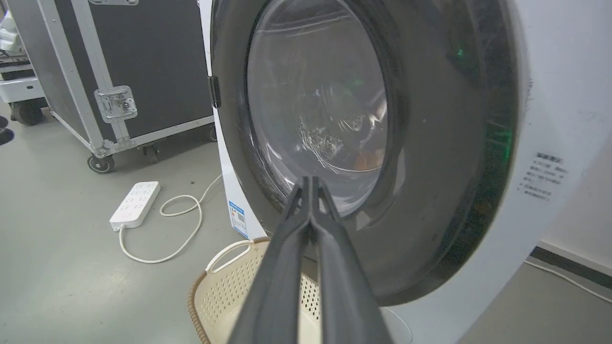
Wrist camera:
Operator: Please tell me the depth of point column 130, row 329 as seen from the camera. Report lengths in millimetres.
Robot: 509 millimetres
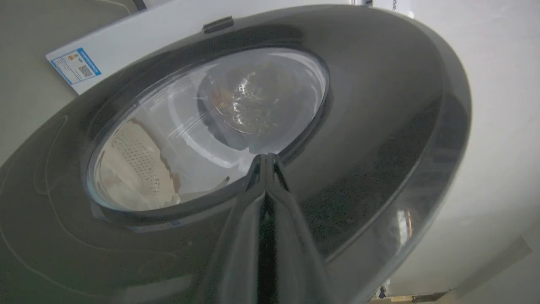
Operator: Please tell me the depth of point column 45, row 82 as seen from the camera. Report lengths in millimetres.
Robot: 473 millimetres
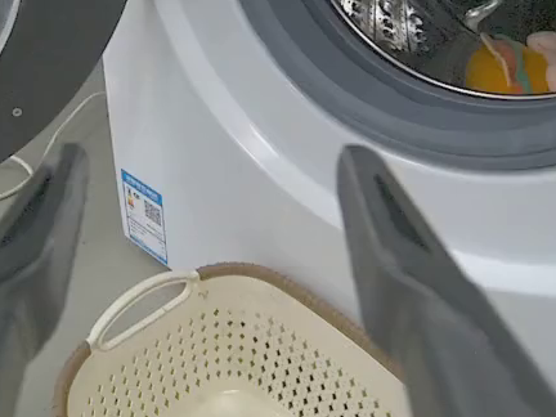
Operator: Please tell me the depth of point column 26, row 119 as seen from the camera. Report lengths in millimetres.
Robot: 489 millimetres
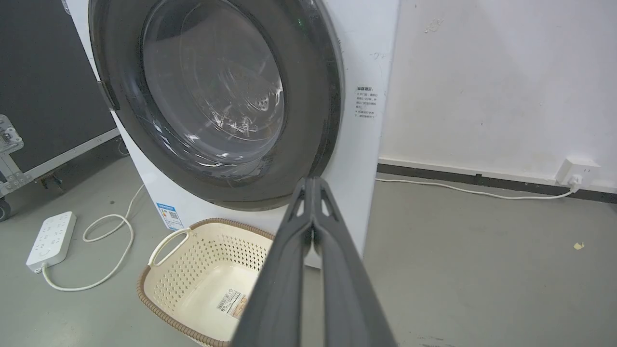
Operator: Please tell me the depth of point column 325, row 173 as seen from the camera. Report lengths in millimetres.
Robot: 442 millimetres
